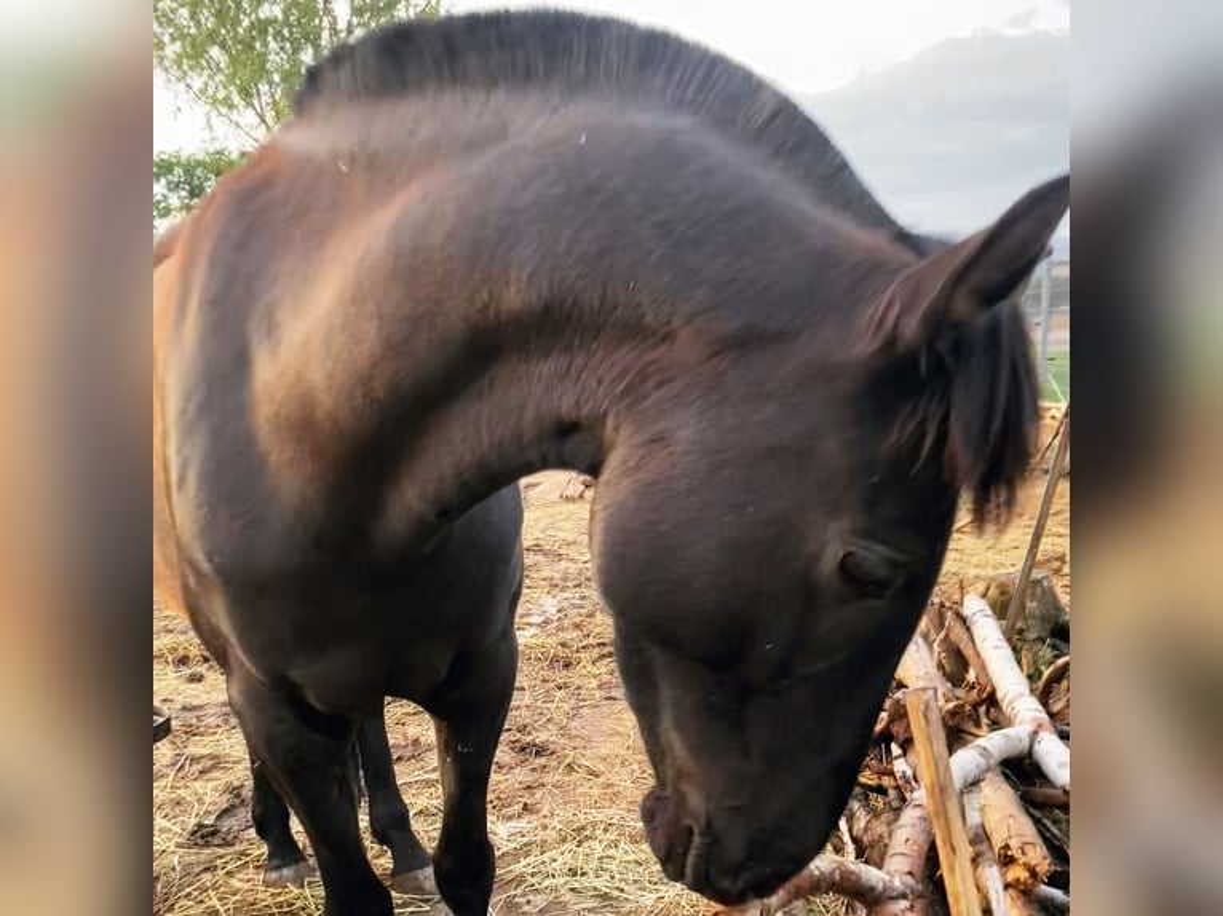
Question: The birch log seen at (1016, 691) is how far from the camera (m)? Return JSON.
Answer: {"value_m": 2.573}

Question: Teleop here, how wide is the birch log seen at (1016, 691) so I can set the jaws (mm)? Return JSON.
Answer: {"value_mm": 67}

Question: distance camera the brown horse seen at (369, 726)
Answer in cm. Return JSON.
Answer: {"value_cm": 265.1}

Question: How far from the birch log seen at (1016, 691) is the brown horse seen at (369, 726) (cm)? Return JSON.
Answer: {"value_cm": 128.2}

